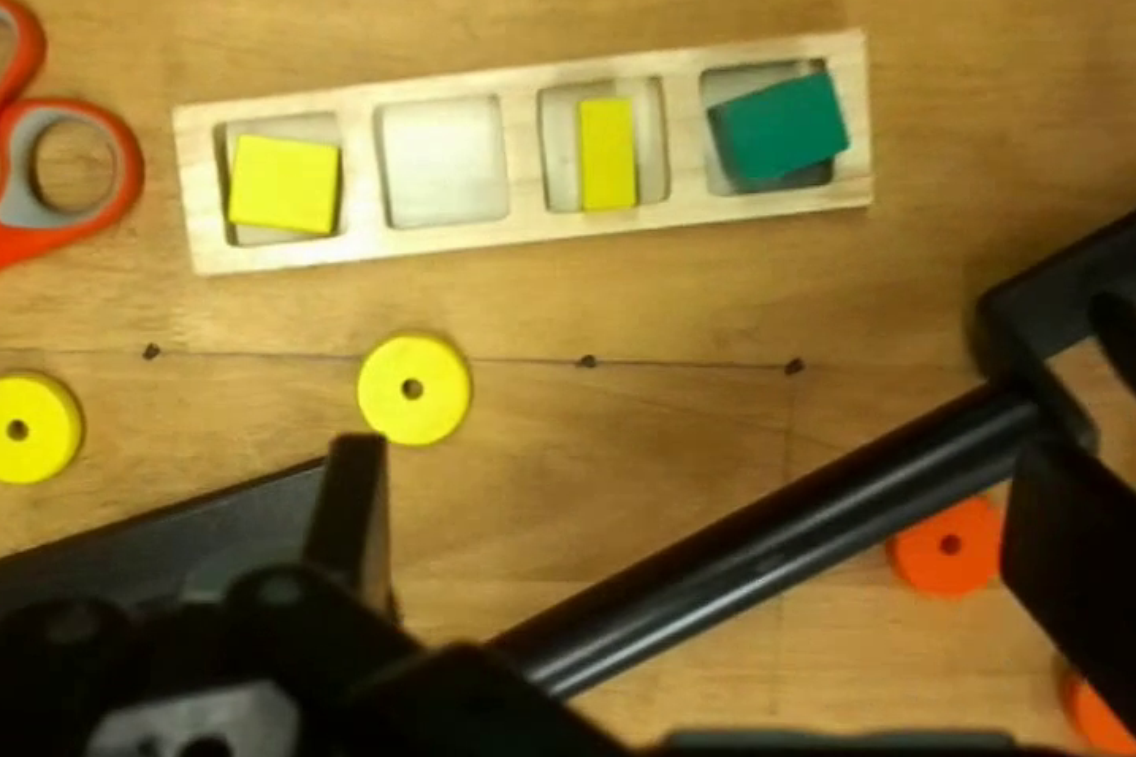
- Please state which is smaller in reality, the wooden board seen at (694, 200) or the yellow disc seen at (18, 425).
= yellow disc
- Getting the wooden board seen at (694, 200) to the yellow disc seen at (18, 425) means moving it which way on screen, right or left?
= left
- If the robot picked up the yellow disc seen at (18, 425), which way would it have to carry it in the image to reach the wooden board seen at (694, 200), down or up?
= up
